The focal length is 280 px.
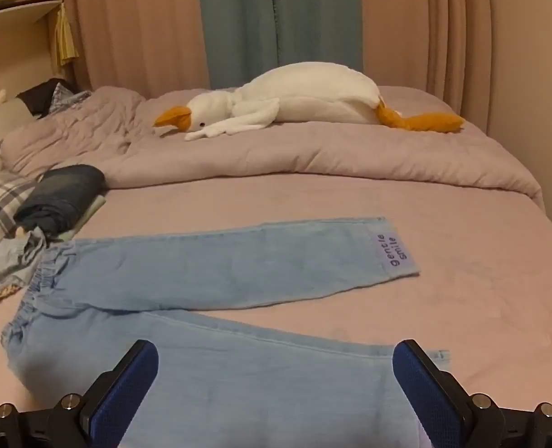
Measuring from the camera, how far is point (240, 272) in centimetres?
43.9

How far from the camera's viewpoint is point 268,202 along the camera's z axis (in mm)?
592

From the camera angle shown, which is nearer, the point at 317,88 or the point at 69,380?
the point at 69,380

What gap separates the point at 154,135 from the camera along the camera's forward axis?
904mm

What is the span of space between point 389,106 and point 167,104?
0.94m

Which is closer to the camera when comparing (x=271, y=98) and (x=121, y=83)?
(x=271, y=98)

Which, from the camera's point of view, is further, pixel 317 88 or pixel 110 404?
pixel 317 88

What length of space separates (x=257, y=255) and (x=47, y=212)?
1.859 feet

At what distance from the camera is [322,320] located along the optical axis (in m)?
0.36

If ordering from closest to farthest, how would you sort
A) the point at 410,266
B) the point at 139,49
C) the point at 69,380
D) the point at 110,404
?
the point at 110,404 → the point at 69,380 → the point at 410,266 → the point at 139,49

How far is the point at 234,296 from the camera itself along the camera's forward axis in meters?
0.40

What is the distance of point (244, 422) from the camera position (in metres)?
0.24

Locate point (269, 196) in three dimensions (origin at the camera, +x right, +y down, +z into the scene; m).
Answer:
(-0.014, -0.061, 0.613)

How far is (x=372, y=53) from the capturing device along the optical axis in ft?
3.43

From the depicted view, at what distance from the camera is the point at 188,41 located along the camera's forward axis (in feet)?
3.78

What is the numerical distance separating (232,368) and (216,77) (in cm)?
135.0

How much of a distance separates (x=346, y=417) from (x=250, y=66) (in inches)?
54.75

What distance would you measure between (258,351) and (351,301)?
151mm

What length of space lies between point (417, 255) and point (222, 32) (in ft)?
4.24

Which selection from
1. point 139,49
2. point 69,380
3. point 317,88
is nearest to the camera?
point 69,380

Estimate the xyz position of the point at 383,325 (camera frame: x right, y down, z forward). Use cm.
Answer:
(14.7, 13.4, 33.9)

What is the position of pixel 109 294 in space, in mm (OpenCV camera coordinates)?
(-288, 114, 409)

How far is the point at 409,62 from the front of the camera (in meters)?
1.03
